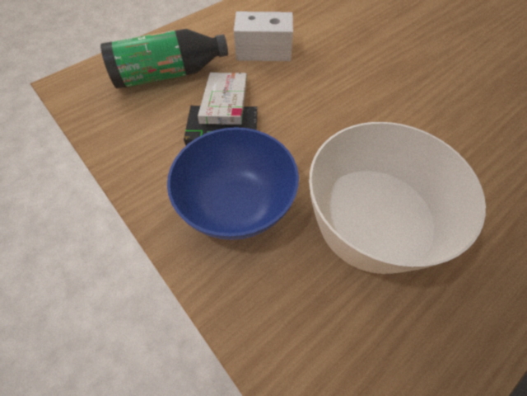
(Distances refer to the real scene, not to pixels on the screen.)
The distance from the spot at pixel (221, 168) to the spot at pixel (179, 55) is 18.5 centimetres.
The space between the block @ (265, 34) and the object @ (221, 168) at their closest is 19.2 centimetres.
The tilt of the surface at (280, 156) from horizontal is 73°.
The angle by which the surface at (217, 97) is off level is 10°.
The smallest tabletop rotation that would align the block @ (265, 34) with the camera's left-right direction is 2°.
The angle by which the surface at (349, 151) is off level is 75°.
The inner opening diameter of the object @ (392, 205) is 15.7 centimetres.
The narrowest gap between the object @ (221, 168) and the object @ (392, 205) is 1.3 centimetres.
